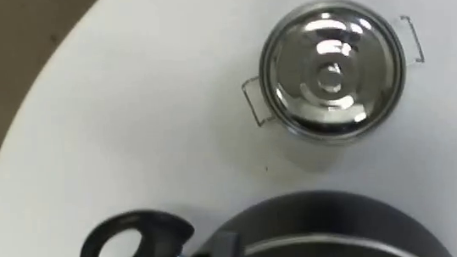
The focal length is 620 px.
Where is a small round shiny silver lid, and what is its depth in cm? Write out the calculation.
Location: (333, 64)
Endpoints: (258, 65), (403, 73)
Size in pixels = sqrt((403 - 258)^2 + (73 - 65)^2) = 145 px
Actual size ≈ 9.7 cm
Depth = focal length * actual size / size in pixels = 620 * 9.7 / 145 = 41.5 cm
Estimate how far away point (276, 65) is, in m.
0.42
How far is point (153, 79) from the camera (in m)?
0.48
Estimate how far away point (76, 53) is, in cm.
48.3
